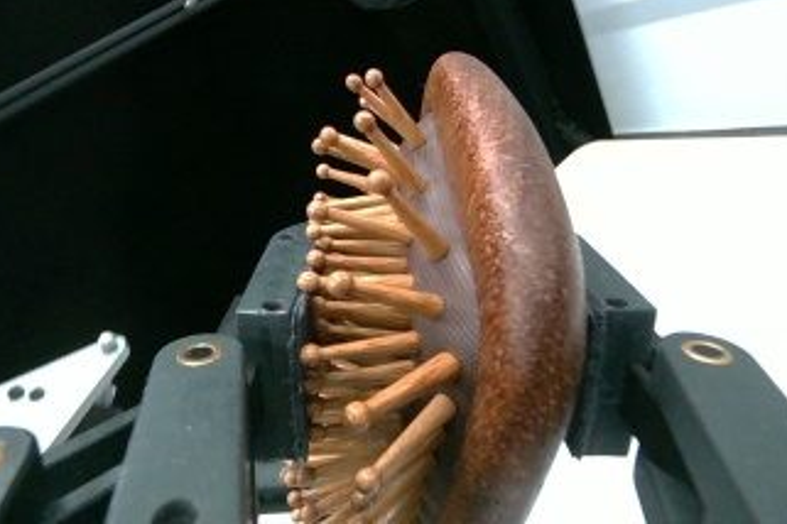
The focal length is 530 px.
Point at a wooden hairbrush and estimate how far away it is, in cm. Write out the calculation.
Location: (440, 282)
Edges: (300, 281), (581, 302)
Apparent span = sqrt((581 - 300)**2 + (302 - 281)**2) = 282 px
Physical span ~ 4.5 cm
Depth = focal length * physical span / apparent span = 530 * 4.5 / 282 = 8.5 cm
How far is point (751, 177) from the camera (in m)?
0.410
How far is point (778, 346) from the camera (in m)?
0.280
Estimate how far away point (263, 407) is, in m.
0.084
